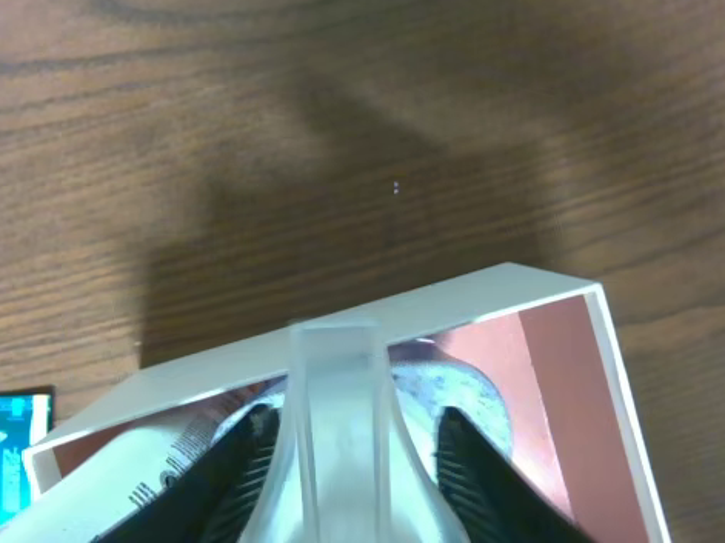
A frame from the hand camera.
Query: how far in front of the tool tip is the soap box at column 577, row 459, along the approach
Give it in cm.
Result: 9.4 cm
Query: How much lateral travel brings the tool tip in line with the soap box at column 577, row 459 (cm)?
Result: 10.0 cm to the right
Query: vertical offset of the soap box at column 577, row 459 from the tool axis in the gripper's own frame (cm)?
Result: 10.0 cm down
